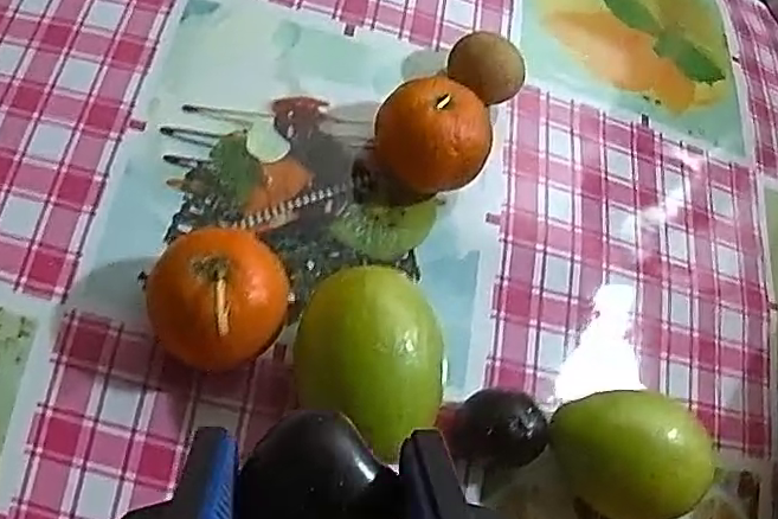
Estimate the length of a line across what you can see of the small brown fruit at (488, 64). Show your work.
Real span ~ 2.6 cm
Edges: (457, 42), (520, 87)
Span in pixels = sqrt((520 - 457)**2 + (87 - 42)**2) = 77 px
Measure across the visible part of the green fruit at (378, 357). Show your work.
Real span ~ 4.0 cm
Edges: (304, 308), (441, 398)
Span in pixels = sqrt((441 - 304)**2 + (398 - 308)**2) = 164 px
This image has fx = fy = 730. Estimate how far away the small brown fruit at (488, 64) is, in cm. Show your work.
Depth = focal length * real span / span in pixels = 730 * 2.6 / 77 = 24.6 cm
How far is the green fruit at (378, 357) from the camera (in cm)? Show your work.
Depth = focal length * real span / span in pixels = 730 * 4.0 / 164 = 17.8 cm
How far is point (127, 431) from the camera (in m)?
0.186
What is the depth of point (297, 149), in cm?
22.8
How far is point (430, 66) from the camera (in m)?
0.252
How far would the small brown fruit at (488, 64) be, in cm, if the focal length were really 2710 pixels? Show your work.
Depth = focal length * real span / span in pixels = 2710 * 2.6 / 77 = 91.5 cm
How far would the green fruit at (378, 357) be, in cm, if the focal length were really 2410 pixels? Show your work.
Depth = focal length * real span / span in pixels = 2410 * 4.0 / 164 = 58.8 cm
